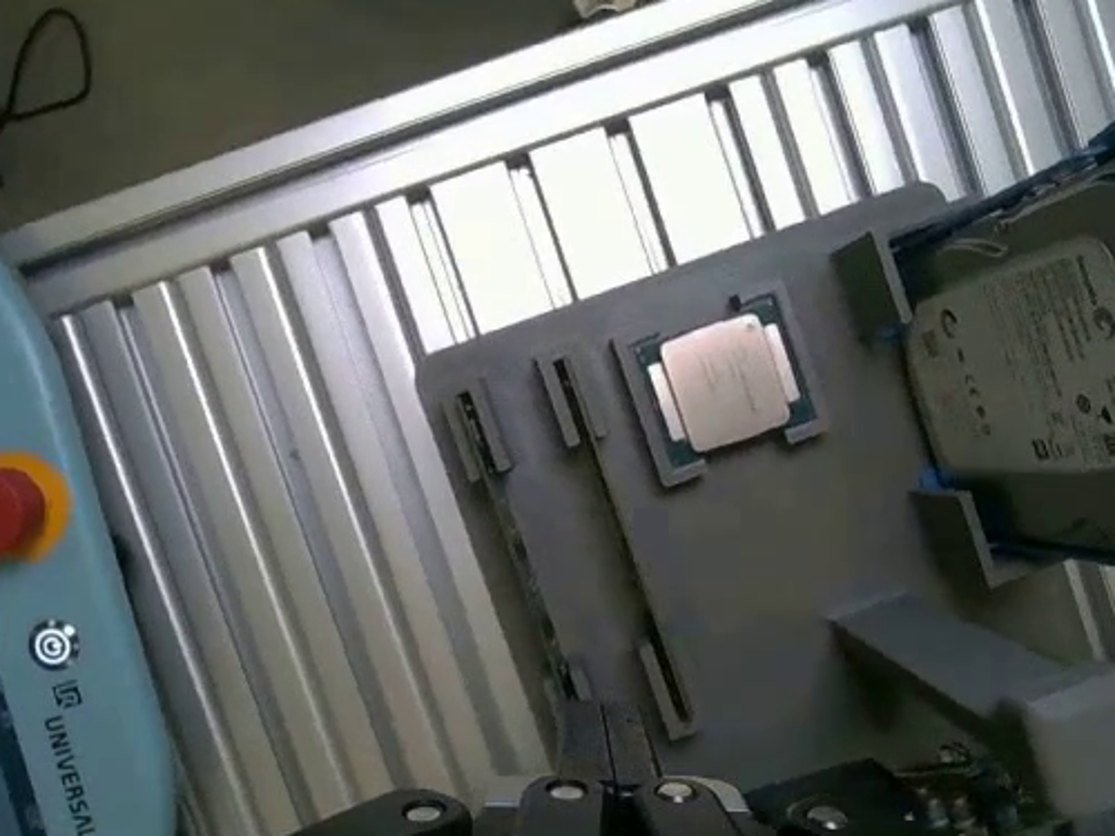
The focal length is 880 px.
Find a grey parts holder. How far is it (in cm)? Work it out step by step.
Location: (667, 578)
Edges: (501, 614), (927, 467)
Apparent size = √((927 − 501)² + (614 − 467)²) = 451 px
Physical size ≈ 16.9 cm
Depth = focal length × physical size ÷ apparent size = 880 × 16.9 ÷ 451 = 33.0 cm
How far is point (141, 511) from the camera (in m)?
0.338
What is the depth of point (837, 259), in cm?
32.1
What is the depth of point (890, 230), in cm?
28.8
